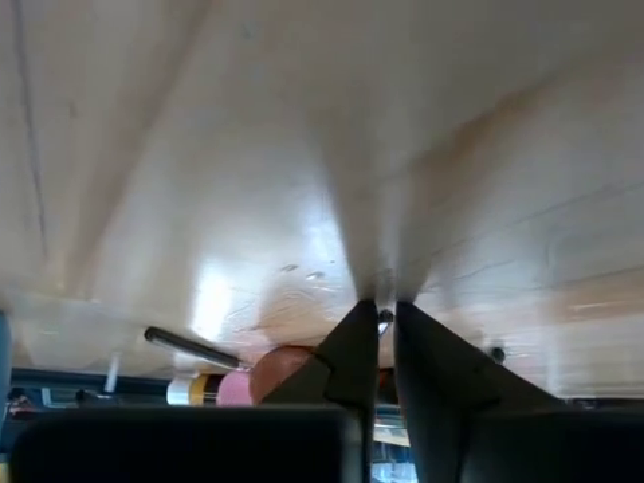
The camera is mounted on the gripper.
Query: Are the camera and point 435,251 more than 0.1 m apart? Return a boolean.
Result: False
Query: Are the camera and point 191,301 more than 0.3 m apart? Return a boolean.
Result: False
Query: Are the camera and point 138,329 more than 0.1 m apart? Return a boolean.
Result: True
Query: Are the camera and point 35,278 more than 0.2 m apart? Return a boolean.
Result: False
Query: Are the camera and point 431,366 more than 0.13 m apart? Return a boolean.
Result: False
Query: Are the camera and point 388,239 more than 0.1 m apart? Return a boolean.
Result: False
